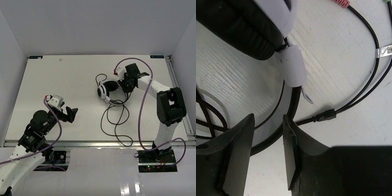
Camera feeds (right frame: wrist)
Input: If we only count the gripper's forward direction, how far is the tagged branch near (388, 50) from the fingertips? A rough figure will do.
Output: ~0.07 m.
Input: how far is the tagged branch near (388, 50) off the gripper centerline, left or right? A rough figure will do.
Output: Right 0.13 m.
